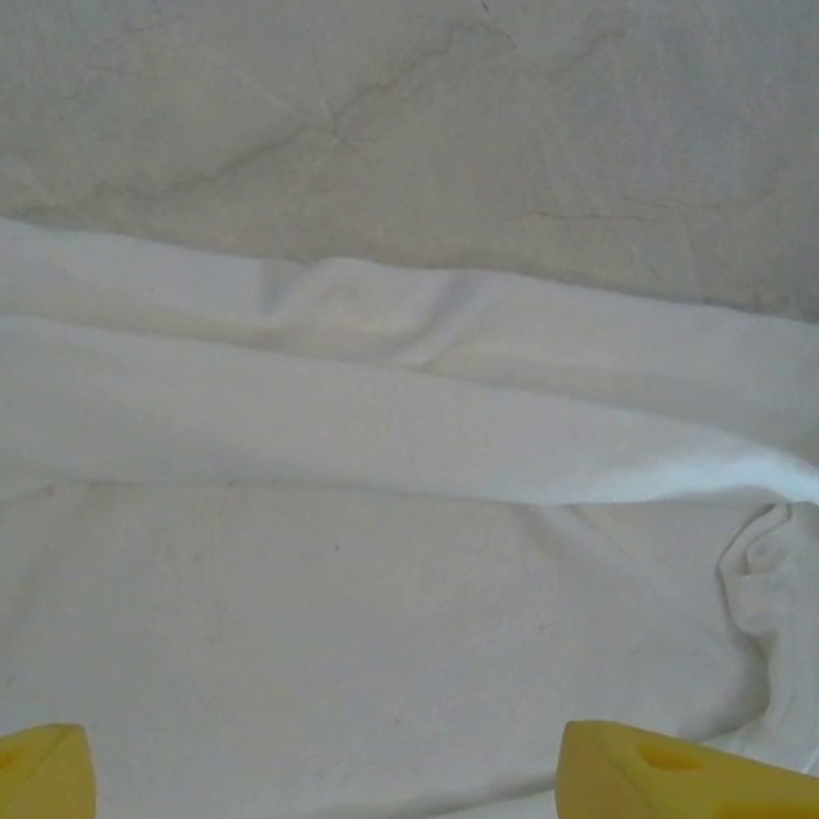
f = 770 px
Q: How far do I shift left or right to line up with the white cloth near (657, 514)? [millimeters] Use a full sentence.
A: In the left-right direction, the white cloth near (657, 514) is displaced from the claw by 132 mm to the right.
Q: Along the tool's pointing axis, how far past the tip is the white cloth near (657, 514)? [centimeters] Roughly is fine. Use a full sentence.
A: The white cloth near (657, 514) lies ahead of the gripper tips, along the gripper axis, by 19 cm.
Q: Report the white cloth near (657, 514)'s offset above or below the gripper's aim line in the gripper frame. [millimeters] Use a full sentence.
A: The gripper's vertical error to the white cloth near (657, 514), expressed in its own frame, is 73 mm down.
